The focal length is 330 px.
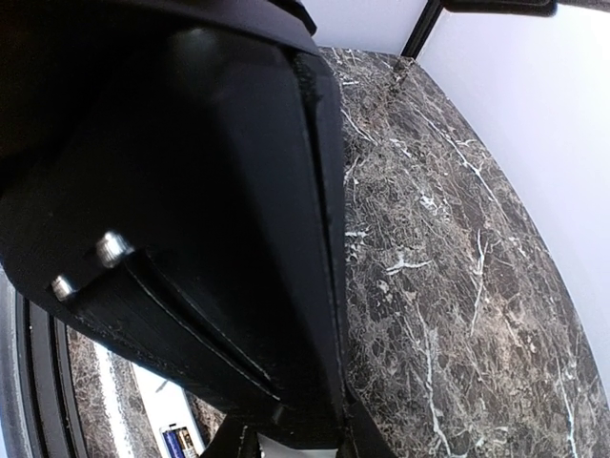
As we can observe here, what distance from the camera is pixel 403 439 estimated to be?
6.0cm

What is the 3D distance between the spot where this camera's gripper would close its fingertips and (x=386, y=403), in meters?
0.24

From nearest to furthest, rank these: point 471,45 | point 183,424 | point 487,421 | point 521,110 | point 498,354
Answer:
point 183,424 < point 487,421 < point 498,354 < point 521,110 < point 471,45

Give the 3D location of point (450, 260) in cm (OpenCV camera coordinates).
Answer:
(20.1, 3.9, 39.4)

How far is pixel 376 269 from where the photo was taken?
0.36m

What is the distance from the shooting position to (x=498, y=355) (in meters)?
0.34

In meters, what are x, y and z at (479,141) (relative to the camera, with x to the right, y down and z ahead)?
(0.368, -0.176, 0.568)

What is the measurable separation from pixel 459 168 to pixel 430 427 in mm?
405

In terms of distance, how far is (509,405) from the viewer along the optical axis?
1.003 ft

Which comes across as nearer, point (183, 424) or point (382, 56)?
point (183, 424)

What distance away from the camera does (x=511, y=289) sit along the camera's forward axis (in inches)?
15.59

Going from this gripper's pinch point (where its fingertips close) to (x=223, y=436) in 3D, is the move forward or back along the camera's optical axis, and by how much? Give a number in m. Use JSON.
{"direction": "back", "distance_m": 0.023}

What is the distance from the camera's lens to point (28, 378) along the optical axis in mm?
208

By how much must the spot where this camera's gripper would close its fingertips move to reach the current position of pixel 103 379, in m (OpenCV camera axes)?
(-0.171, 0.080, 0.140)

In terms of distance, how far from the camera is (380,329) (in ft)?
1.06

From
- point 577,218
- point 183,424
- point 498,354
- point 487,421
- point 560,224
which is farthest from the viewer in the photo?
point 560,224

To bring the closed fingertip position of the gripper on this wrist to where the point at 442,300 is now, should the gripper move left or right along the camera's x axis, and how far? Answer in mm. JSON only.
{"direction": "right", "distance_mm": 176}

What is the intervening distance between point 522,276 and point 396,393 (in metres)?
0.29

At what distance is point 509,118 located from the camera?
1.734 ft

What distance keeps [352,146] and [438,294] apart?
9.25 inches

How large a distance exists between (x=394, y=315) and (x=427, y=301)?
52 mm

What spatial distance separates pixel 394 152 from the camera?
472 mm

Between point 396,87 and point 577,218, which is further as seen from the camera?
point 396,87

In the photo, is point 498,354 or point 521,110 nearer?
point 498,354

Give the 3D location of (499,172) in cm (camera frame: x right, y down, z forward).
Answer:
(38.9, -11.0, 53.5)

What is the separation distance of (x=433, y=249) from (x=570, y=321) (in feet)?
1.02

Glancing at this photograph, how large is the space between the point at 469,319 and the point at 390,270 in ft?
0.41
